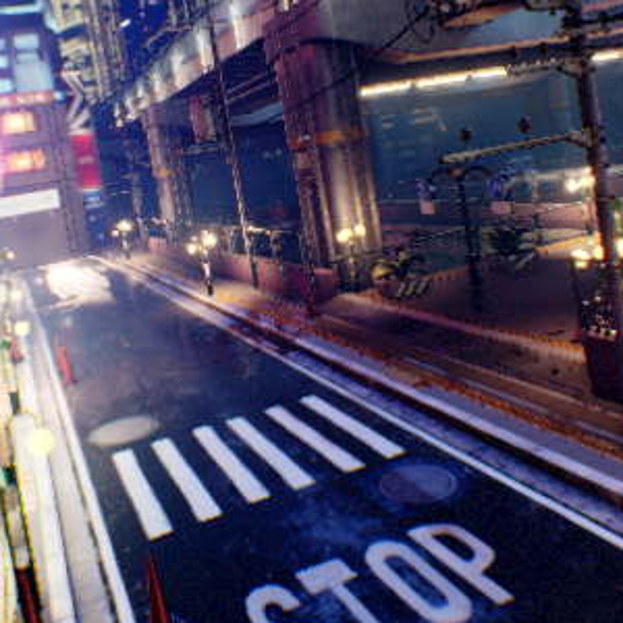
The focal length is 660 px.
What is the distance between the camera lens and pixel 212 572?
852 cm

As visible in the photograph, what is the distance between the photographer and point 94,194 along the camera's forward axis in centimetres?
5026

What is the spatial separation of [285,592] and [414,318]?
9519 mm

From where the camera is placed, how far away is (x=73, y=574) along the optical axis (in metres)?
8.71

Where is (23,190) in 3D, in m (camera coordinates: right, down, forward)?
(-21.59, -9.06, 46.59)

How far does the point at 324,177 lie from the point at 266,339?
19.7 feet

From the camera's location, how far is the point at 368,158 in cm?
2063

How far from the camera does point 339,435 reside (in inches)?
467

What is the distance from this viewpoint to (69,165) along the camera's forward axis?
157 ft

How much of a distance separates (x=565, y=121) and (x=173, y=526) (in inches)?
2025

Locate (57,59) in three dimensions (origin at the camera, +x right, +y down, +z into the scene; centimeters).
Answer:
(-2968, -2940, 7073)

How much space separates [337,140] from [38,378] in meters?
11.2

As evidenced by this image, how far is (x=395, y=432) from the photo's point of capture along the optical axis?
38.3ft

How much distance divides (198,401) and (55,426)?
3.04m

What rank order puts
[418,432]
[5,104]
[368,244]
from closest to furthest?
1. [418,432]
2. [368,244]
3. [5,104]

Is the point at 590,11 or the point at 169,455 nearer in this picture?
the point at 169,455

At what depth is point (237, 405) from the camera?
542 inches

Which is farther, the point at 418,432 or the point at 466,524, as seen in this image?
the point at 418,432

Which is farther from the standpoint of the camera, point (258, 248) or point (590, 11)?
point (258, 248)

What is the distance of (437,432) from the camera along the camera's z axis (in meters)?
11.5

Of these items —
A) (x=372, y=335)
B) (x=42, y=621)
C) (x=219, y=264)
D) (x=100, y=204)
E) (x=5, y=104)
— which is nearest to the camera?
(x=42, y=621)

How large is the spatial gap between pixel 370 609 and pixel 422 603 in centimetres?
53

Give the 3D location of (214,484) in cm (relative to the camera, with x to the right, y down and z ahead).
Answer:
(-154, 256, 1064)
